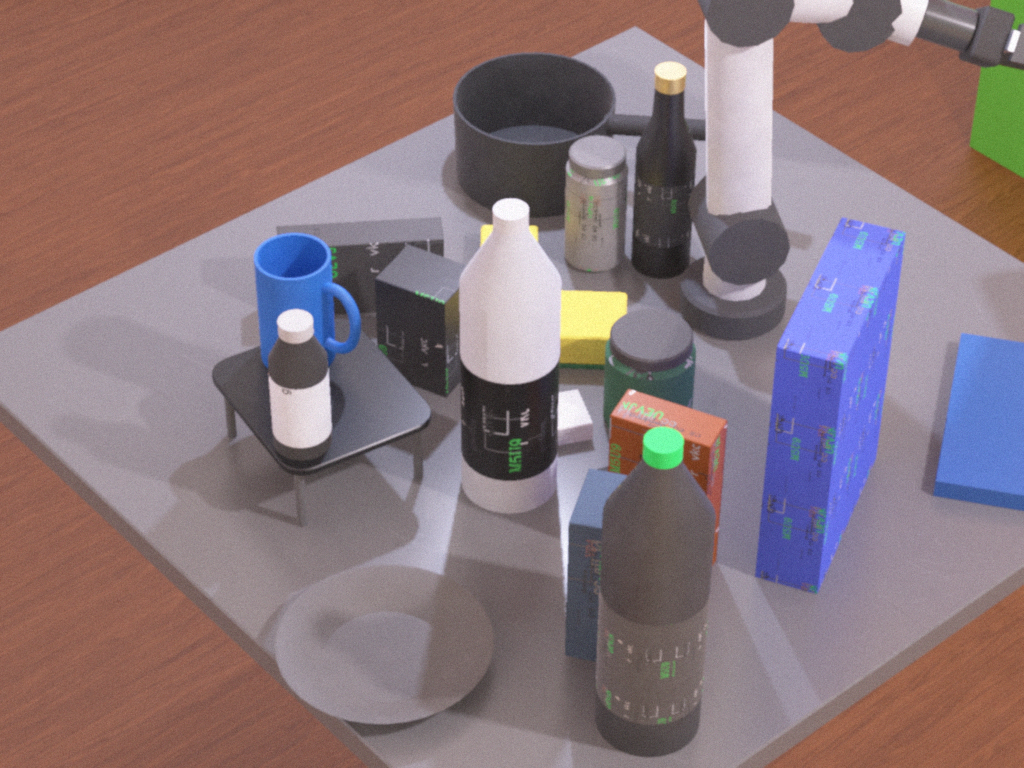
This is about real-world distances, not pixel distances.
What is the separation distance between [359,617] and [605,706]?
251 millimetres

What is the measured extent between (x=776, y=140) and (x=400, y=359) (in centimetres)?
56.4

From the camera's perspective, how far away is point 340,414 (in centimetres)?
229.2

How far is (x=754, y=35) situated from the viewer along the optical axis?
227.3 centimetres

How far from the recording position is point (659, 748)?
6.837 feet

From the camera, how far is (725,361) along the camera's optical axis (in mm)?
2474

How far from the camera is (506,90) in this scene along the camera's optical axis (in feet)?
8.966

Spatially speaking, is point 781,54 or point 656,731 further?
point 781,54

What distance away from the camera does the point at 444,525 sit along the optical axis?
229.7cm

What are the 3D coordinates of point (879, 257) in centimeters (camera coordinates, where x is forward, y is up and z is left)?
(216.7, 10.8, -31.3)

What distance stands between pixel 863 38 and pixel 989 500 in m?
0.453

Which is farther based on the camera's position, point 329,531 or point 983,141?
point 983,141

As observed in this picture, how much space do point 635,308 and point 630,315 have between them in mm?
177

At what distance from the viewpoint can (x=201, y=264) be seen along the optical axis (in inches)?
101.80

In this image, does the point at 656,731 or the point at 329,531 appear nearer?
the point at 656,731

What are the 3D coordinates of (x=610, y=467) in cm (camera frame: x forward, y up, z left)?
(219.8, -7.2, -8.5)

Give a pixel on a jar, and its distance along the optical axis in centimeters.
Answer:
(596, 204), 251.6 centimeters

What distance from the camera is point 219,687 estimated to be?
3.246 m
